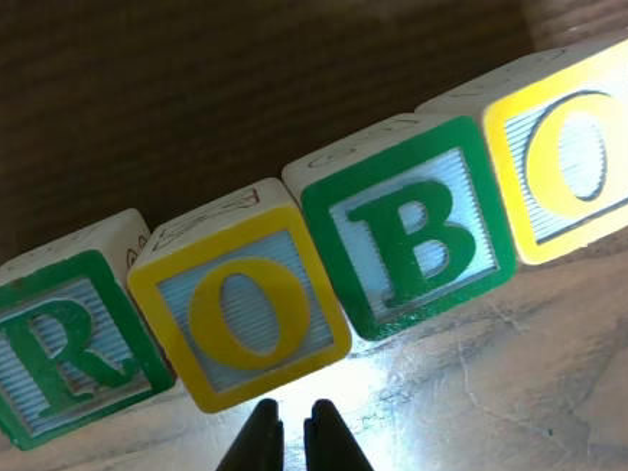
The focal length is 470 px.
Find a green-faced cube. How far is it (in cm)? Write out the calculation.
Pixel: (394, 189)
Edge pixels: (321, 258), (493, 178)
Apparent size = sqrt((493 - 321)^2 + (258 - 178)^2) = 190 px
Real size ≈ 3.0 cm
Depth = focal length * real size / apparent size = 470 * 3.0 / 190 = 7.4 cm
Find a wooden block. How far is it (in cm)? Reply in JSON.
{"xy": [568, 109], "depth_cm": 7.3}
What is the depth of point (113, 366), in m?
0.077
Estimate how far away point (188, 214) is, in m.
0.098
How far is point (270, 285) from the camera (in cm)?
7.6
